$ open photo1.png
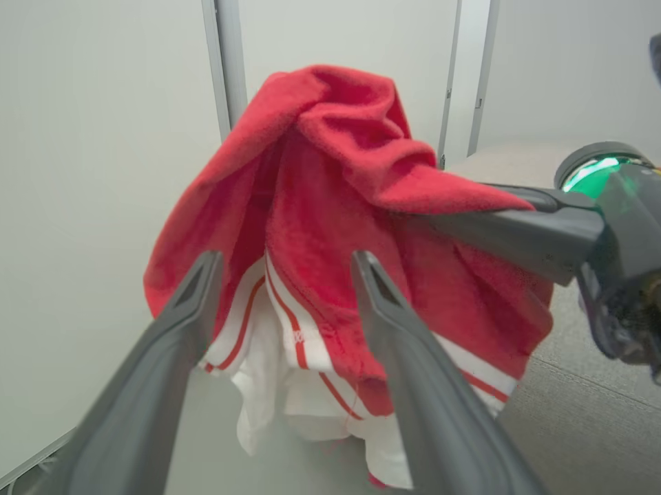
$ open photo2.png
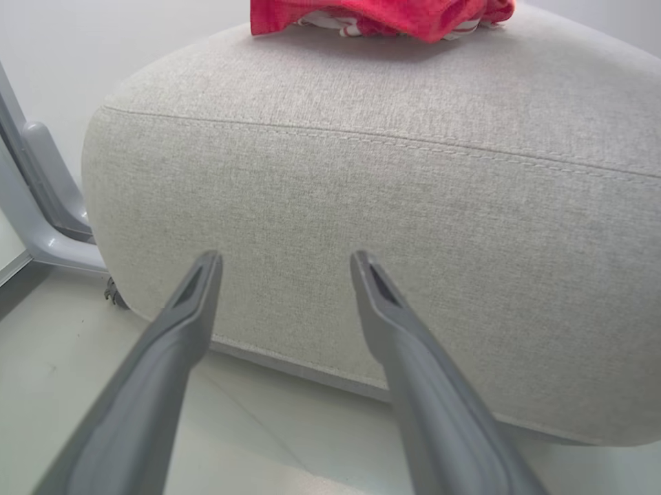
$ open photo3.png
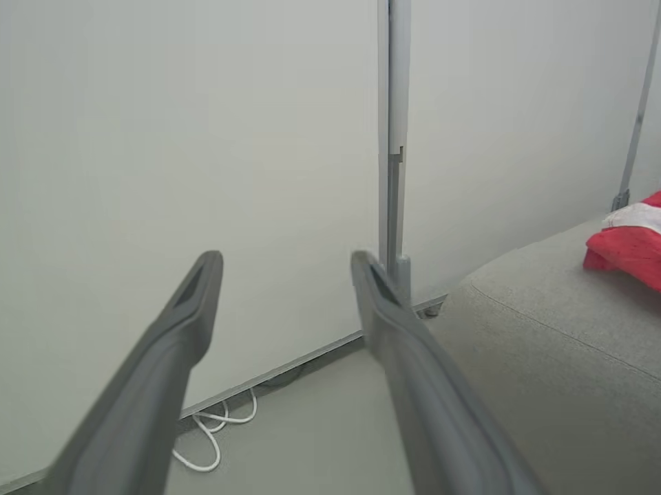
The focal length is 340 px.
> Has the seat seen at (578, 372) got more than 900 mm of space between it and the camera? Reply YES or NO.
NO
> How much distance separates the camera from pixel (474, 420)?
About 60 mm
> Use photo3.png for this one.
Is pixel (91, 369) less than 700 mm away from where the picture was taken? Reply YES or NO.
YES
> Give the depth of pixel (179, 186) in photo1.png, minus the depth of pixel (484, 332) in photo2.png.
345 mm
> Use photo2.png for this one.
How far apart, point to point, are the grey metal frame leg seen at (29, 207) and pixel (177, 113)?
About 413 mm
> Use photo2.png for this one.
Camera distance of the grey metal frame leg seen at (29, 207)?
About 454 mm
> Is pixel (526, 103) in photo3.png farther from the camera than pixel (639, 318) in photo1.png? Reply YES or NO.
YES
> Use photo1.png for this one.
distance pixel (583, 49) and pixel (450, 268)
About 1481 mm
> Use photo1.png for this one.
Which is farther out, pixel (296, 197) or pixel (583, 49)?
Pixel (583, 49)
